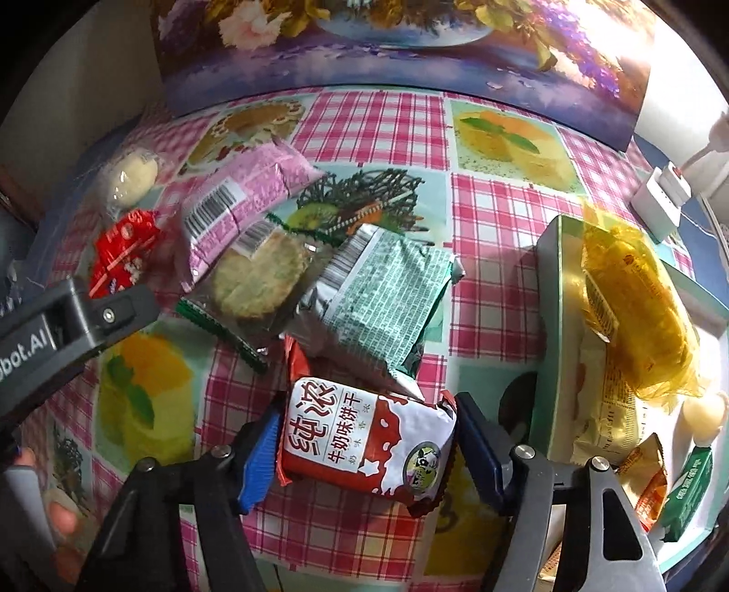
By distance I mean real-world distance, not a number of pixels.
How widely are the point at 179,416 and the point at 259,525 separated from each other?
0.247 ft

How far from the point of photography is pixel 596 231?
4.44 inches

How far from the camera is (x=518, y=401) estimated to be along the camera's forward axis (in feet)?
0.396

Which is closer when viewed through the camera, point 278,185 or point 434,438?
point 434,438

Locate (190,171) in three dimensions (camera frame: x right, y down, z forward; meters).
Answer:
(-0.161, -0.135, 0.188)

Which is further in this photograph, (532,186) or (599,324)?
(532,186)

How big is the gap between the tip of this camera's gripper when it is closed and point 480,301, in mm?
74

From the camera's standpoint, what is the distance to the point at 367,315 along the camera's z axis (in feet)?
0.362

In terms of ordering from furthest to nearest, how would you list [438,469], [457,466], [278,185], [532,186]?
[532,186], [278,185], [457,466], [438,469]

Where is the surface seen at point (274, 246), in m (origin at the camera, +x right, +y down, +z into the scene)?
(-0.047, -0.037, 0.131)

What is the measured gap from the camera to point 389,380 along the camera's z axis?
0.105m

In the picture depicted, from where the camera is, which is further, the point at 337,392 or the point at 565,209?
the point at 565,209

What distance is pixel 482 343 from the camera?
0.429 feet

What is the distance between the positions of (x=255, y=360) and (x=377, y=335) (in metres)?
0.062

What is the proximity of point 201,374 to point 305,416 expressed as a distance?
79mm

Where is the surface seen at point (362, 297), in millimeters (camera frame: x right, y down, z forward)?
(-2, -9, 113)

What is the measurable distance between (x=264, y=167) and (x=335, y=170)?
2.13 inches

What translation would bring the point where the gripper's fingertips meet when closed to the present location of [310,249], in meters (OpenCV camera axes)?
(-0.029, -0.071, 0.002)

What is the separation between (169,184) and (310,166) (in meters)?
0.159

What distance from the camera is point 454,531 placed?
0.338 ft

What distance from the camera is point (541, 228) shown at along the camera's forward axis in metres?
0.150

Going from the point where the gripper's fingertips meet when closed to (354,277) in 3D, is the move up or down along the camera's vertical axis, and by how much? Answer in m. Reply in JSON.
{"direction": "up", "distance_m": 0.055}

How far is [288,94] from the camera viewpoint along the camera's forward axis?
21.7 centimetres

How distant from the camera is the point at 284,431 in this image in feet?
0.314

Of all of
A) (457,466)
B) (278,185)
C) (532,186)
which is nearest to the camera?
(457,466)

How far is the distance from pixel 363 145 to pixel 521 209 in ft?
0.397

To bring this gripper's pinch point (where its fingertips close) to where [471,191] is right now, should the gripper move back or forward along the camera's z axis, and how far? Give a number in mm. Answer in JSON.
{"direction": "forward", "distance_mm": 30}
